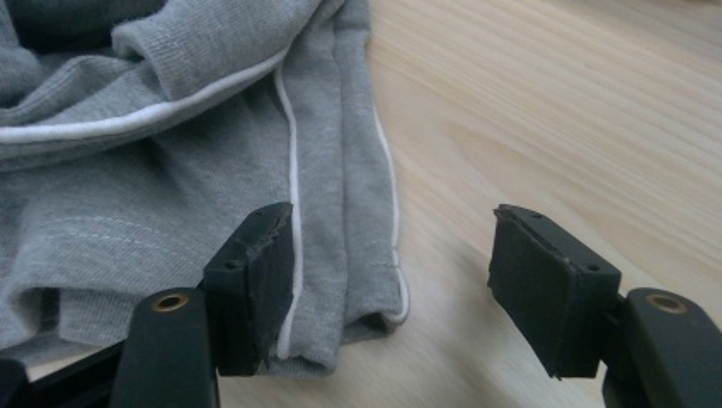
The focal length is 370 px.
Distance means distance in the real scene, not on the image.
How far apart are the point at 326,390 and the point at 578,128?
128 millimetres

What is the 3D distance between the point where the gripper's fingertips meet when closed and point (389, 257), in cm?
1.0

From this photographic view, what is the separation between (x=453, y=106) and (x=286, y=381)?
0.366ft

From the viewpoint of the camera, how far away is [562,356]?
7.1cm

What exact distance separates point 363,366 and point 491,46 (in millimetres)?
138

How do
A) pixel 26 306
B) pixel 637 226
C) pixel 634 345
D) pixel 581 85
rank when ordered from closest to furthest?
pixel 634 345 < pixel 26 306 < pixel 637 226 < pixel 581 85

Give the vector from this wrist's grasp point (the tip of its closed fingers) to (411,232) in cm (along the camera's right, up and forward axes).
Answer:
(0.7, -0.3, 0.7)

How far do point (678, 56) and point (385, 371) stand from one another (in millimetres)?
180

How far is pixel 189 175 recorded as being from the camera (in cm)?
10.4

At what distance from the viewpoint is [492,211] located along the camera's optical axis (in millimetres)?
123

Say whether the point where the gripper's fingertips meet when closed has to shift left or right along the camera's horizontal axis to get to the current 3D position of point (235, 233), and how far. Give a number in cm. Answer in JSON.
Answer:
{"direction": "left", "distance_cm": 3.5}

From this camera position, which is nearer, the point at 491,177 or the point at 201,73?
the point at 201,73

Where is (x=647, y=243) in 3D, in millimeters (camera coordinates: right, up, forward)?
(93, -13, 119)

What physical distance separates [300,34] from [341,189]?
75 millimetres

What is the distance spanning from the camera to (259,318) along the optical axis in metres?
0.069

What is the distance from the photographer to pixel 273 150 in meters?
0.113

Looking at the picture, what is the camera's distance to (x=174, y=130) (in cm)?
11.0

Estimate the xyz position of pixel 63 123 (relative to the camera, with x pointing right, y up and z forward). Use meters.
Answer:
(-0.070, 0.019, 0.087)

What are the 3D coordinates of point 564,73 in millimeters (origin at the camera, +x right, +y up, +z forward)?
(85, 54, 153)

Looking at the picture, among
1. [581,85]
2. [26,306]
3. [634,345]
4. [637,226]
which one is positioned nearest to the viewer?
[634,345]

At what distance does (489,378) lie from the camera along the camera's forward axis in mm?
101

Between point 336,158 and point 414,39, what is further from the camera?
point 414,39

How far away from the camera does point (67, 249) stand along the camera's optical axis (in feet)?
0.275

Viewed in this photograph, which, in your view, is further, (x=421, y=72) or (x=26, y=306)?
(x=421, y=72)

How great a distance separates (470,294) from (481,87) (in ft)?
0.276

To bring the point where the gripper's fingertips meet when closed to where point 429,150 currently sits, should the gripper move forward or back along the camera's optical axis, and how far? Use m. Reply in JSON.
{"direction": "forward", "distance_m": 0.021}

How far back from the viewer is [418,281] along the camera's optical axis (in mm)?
112
